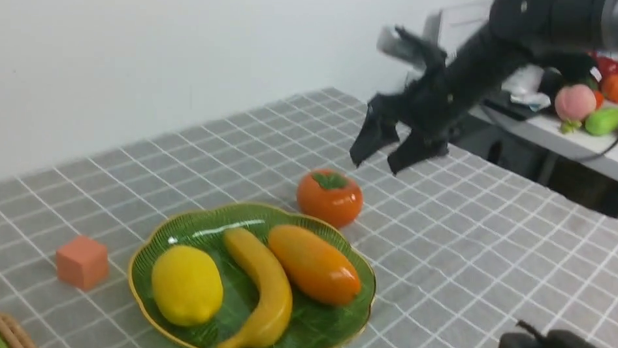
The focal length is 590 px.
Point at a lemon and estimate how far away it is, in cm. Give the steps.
Position in the image: (188, 292)
Edges: (180, 245), (193, 325)
Apparent size = √((193 - 180)² + (325 - 245)²) = 81 px
Physical size ≈ 7.9 cm
Distance from the camera = focal length · physical size / apparent size = 590 · 7.9 / 81 = 57.5 cm
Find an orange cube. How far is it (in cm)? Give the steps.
Position in the image: (83, 254)
Edges: (57, 250), (108, 274)
Apparent size = √((108 - 57)² + (274 - 250)²) = 56 px
Physical size ≈ 5.4 cm
Distance from the camera = focal length · physical size / apparent size = 590 · 5.4 / 56 = 56.9 cm
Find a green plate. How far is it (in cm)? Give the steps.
Position in the image: (325, 326)
Edges: (131, 259), (370, 310)
Apparent size = √((370 - 131)² + (310 - 259)²) = 244 px
Physical size ≈ 24.4 cm
Distance from the camera = focal length · physical size / apparent size = 590 · 24.4 / 244 = 59.0 cm
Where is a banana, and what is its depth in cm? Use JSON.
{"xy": [258, 335], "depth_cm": 54.0}
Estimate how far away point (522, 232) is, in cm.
79.9
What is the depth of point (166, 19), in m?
0.80
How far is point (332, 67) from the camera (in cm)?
111.6
